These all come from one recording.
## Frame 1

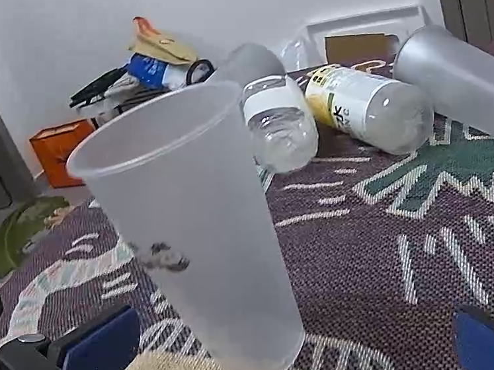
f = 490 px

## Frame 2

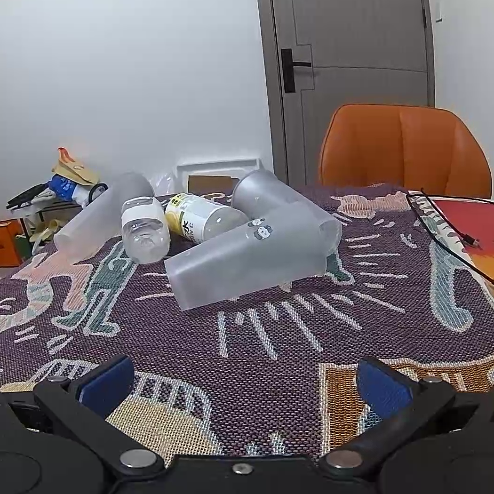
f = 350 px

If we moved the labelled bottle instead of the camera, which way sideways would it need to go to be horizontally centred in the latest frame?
right
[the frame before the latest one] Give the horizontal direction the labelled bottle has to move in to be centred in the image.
left
